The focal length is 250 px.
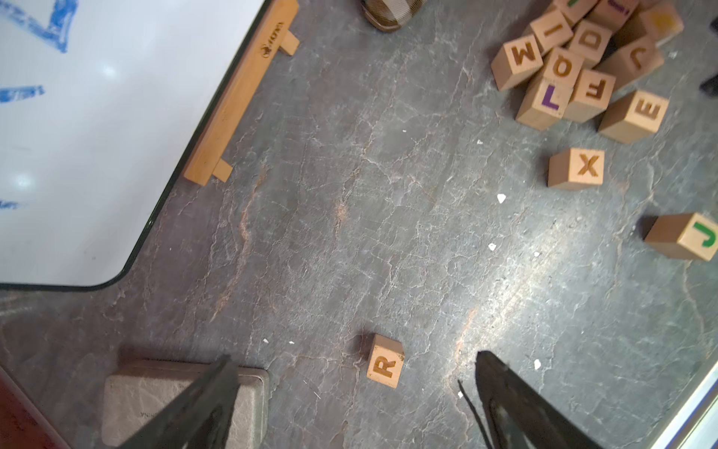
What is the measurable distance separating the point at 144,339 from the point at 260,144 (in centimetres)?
25.2

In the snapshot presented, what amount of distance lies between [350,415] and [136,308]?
27.2cm

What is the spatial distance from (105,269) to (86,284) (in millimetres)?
16

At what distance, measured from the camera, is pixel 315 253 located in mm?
281

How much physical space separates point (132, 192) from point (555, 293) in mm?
415

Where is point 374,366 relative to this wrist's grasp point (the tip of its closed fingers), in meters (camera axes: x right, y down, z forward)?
(0.017, 0.077, 0.144)

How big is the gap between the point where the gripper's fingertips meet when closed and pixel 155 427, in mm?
60

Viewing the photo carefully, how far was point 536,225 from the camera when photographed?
262mm

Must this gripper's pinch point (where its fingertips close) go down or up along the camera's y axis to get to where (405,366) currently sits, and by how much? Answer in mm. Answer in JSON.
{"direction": "down", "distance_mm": 91}

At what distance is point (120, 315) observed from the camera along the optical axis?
0.298m

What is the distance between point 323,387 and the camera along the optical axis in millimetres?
271

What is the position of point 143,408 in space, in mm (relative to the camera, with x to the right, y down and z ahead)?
(-213, 174, 252)

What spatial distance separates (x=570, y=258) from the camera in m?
0.257

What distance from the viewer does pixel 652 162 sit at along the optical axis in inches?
10.06

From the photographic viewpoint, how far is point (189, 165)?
23.5cm

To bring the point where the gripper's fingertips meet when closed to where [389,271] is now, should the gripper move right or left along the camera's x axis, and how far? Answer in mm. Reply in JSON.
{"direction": "right", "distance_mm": 36}

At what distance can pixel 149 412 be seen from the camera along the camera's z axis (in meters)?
0.251

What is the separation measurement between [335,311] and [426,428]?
14.5cm

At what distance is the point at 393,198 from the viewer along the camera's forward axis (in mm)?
277

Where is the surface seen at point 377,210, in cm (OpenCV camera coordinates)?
(2.4, -1.2, 27.8)

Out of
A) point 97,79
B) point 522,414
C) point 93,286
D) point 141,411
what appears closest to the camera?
point 522,414

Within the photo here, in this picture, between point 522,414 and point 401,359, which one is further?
point 401,359

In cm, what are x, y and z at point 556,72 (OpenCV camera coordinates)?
(19.2, -13.4, 24.0)

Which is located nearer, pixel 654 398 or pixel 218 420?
pixel 218 420

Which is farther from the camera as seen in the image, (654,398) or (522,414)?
(654,398)

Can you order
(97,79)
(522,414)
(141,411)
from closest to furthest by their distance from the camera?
(522,414)
(97,79)
(141,411)

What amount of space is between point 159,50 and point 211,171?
96 millimetres
